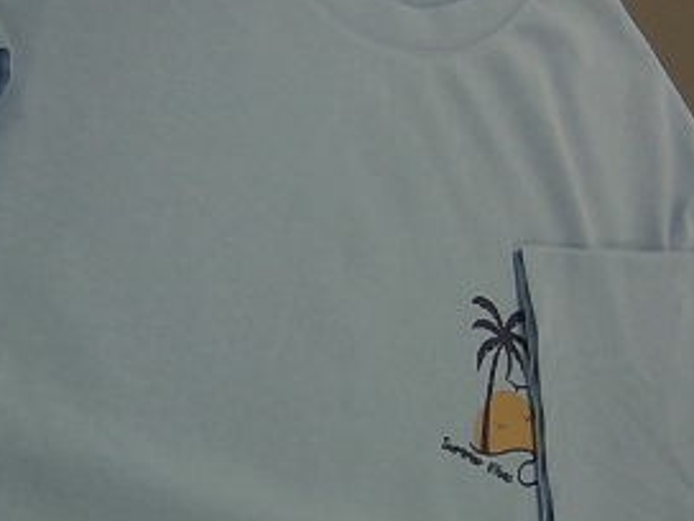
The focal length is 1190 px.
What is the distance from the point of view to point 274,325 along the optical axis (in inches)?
15.27

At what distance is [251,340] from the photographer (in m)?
0.380

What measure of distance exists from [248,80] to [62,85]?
73mm

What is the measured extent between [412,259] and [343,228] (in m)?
0.035

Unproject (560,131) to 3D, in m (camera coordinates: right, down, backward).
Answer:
(0.086, -0.052, -0.515)

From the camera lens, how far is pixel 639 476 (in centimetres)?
51.0

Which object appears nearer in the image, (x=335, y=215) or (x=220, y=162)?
(x=220, y=162)

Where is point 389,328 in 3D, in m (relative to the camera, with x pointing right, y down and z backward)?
(0.015, 0.024, -0.427)

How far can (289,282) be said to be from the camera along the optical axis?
0.396m

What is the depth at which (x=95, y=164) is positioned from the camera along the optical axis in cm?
34.8

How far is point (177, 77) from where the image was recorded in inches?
14.76

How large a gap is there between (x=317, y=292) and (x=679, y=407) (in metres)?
0.210

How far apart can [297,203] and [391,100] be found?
64 mm

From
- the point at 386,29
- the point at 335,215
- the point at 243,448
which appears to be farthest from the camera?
the point at 386,29

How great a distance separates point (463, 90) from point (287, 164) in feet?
0.330

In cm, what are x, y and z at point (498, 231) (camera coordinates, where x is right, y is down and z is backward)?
(5.8, -1.1, -47.8)

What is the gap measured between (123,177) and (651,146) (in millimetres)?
288

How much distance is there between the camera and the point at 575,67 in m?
0.529

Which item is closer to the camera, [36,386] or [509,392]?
[36,386]

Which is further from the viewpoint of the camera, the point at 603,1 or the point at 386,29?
the point at 603,1

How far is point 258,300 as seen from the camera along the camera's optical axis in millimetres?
385

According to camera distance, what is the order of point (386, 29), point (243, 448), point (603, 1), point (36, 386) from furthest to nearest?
point (603, 1) → point (386, 29) → point (243, 448) → point (36, 386)

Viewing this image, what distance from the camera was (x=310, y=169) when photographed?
411 millimetres
